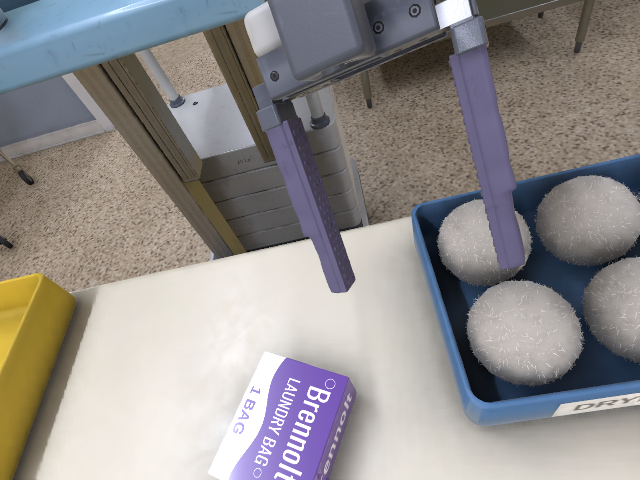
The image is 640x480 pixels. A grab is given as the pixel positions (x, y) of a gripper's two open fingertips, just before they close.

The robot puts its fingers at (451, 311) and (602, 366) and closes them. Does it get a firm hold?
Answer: Yes

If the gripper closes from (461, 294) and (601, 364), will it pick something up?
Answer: Yes

